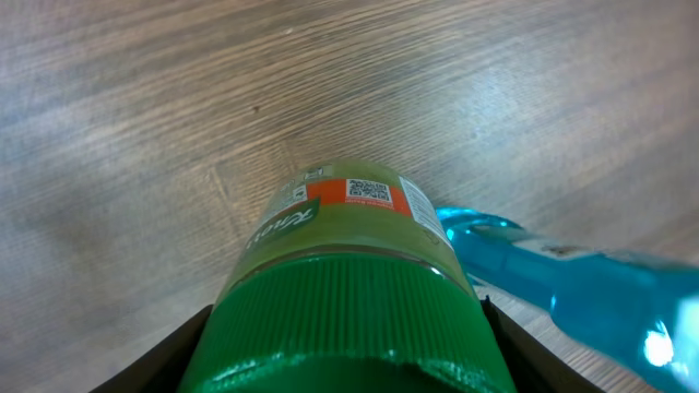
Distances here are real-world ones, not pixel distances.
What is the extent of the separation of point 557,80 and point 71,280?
0.982 ft

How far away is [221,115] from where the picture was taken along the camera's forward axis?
0.168 metres

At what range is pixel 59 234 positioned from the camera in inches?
5.98

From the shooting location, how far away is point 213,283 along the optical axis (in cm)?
17.6

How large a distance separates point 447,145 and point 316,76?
0.088m

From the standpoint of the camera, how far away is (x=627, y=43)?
10.07 inches

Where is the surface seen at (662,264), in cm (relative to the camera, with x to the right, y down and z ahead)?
(9.2, 2.0, 10.3)

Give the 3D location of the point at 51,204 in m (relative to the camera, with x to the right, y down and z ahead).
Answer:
(-0.128, 0.003, 0.150)

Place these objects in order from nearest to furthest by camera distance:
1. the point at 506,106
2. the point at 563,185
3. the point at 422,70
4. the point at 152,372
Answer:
the point at 152,372, the point at 422,70, the point at 506,106, the point at 563,185

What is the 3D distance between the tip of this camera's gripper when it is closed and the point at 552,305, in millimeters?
75

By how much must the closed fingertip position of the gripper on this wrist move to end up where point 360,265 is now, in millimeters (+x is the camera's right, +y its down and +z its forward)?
(3, -22, -33)

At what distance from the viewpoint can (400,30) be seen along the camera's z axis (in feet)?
0.637

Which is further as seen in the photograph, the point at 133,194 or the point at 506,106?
the point at 506,106

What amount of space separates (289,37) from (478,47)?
115 millimetres

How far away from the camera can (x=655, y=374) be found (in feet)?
0.303

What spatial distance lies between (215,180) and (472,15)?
174 millimetres

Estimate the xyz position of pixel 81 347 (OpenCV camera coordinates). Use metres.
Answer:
(-0.123, 0.068, 0.160)

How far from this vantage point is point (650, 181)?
283 mm

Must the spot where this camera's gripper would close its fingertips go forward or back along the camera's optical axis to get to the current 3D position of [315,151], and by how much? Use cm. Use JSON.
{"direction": "forward", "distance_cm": 9.1}

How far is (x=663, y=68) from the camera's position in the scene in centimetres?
27.3

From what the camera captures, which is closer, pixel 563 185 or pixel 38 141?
pixel 38 141

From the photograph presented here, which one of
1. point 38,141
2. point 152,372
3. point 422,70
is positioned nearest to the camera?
point 152,372

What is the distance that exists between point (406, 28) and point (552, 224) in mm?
168

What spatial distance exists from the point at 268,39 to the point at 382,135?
0.251ft

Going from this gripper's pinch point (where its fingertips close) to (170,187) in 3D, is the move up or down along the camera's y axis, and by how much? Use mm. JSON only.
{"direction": "up", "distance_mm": 39}

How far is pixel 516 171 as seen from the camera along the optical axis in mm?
234

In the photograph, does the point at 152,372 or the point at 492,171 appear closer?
the point at 152,372
